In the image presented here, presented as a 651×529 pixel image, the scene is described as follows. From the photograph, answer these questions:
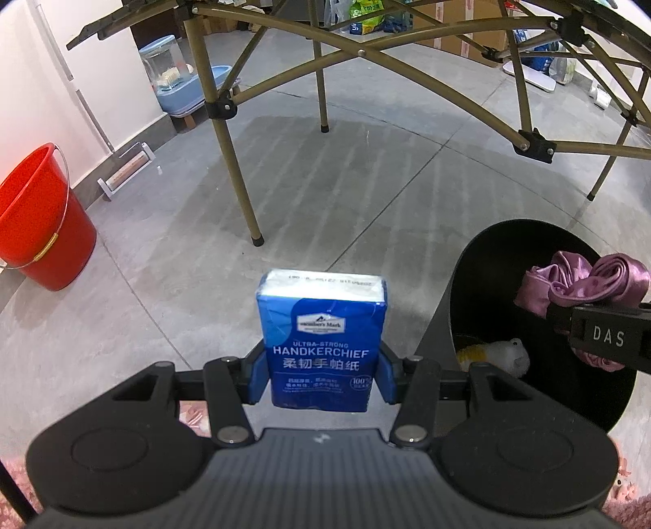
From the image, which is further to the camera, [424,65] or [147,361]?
[424,65]

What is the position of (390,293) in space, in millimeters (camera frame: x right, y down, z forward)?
(119, 39, 532)

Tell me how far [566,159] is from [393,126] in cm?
61.9

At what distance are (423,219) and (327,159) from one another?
29.9cm

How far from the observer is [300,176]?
0.720 m

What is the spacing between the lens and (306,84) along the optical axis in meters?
1.029

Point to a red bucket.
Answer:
(39, 220)

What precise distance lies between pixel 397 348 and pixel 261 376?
39.7 centimetres

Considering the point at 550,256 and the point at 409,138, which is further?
the point at 409,138

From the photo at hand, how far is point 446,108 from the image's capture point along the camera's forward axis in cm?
87.7

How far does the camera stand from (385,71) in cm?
107.7

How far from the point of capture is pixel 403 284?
539 millimetres

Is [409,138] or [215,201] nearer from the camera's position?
[215,201]

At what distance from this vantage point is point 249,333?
51.4 centimetres

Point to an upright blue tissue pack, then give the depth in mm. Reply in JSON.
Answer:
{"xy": [322, 340], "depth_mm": 125}

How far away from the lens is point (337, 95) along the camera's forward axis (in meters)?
0.959

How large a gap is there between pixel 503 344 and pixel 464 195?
40.0 cm

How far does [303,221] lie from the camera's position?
0.640 metres

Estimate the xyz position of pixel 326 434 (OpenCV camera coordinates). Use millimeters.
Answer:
(1, 36, 61)
